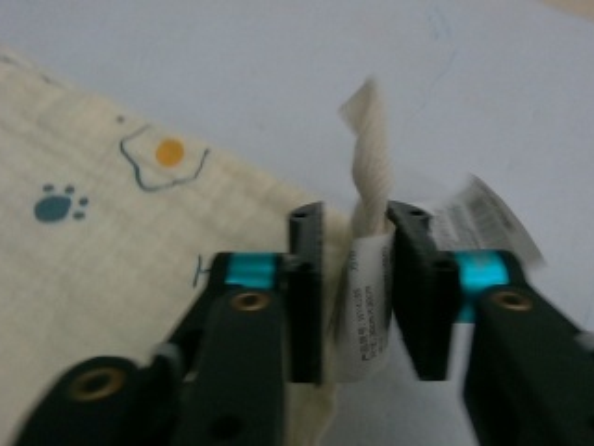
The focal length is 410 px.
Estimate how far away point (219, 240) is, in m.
0.12
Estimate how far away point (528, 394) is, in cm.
5.1
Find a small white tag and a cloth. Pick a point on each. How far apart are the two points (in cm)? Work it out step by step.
Small white tag: at (364, 318), depth ≈ 8.3 cm
Cloth: at (86, 207), depth ≈ 12.7 cm
Gap across the image ≈ 8.6 cm
Depth gap = 12.7 − 8.3 = 4.4 cm
Straight-line distance = √(gap across the image² + depth gap²) = √(8.6² + 4.4²) = 9.7 cm
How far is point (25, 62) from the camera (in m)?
0.16
